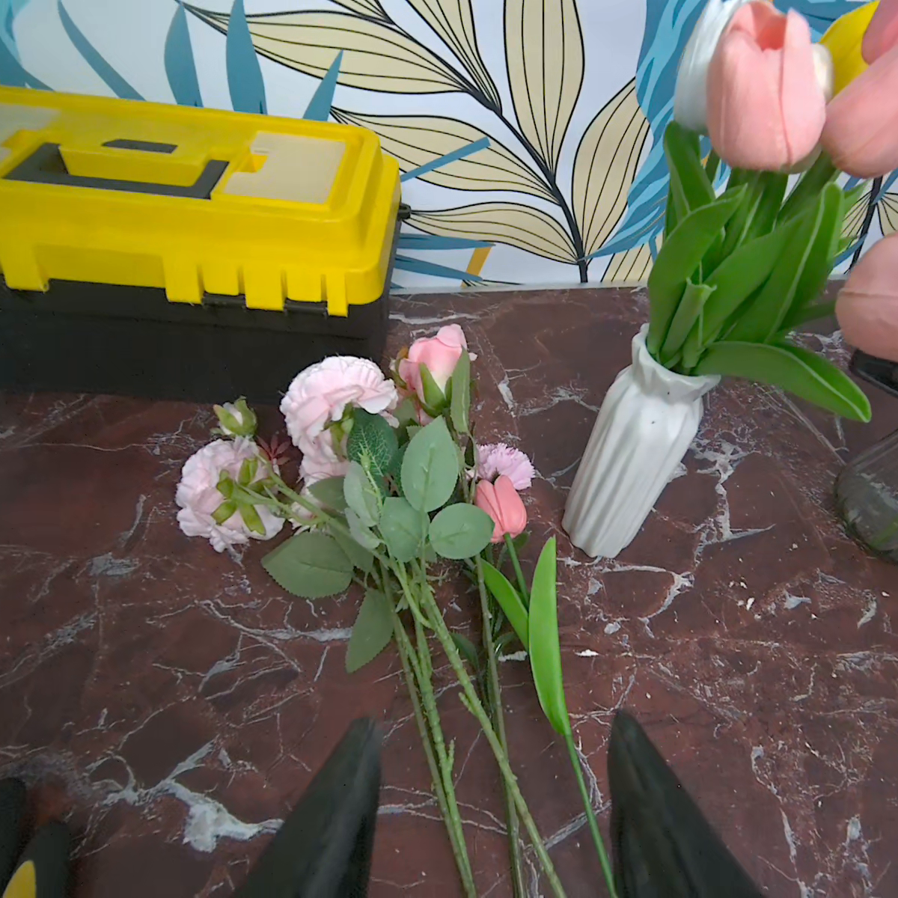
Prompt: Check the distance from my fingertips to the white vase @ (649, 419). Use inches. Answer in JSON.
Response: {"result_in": 9.1}

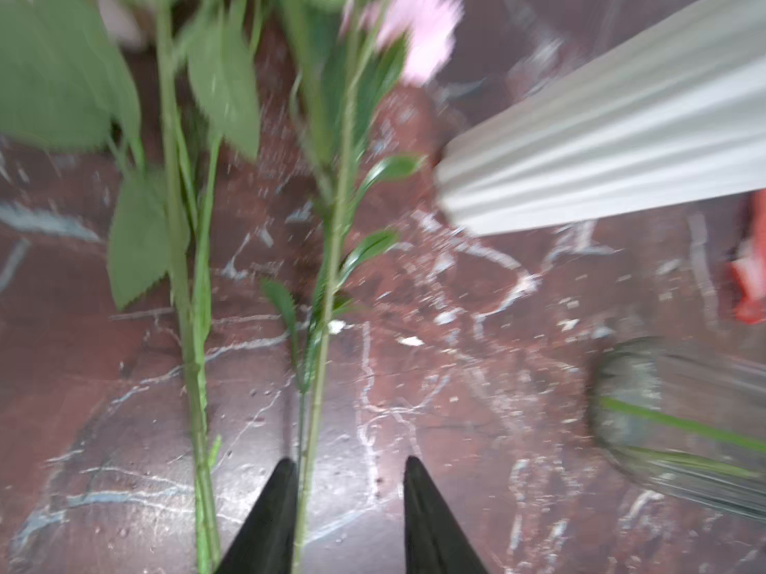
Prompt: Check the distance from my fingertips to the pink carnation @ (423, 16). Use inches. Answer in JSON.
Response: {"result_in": 6.4}

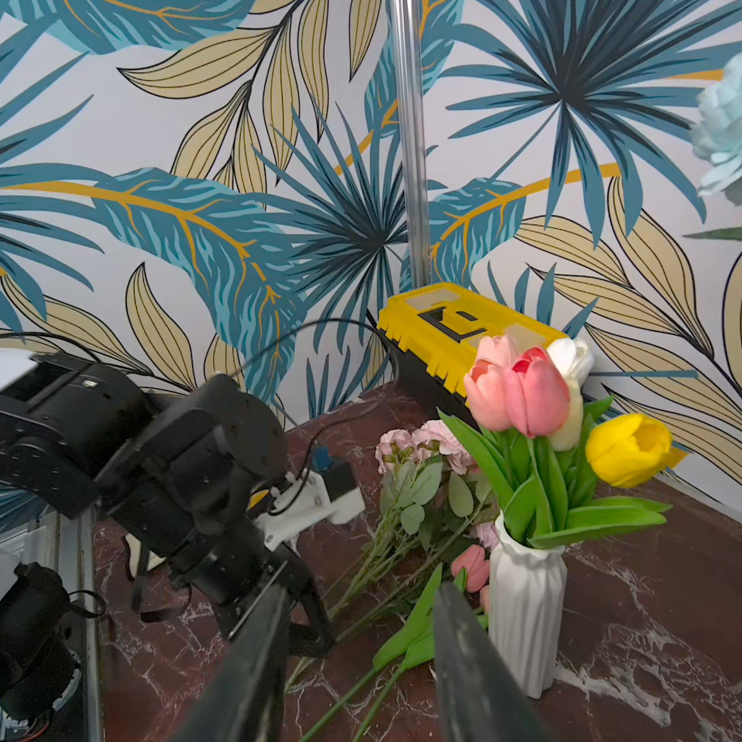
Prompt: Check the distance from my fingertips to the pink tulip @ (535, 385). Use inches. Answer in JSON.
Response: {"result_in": 6.8}

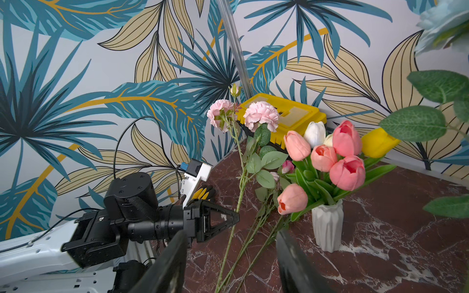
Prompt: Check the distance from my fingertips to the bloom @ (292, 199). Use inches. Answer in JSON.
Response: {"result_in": 5.9}

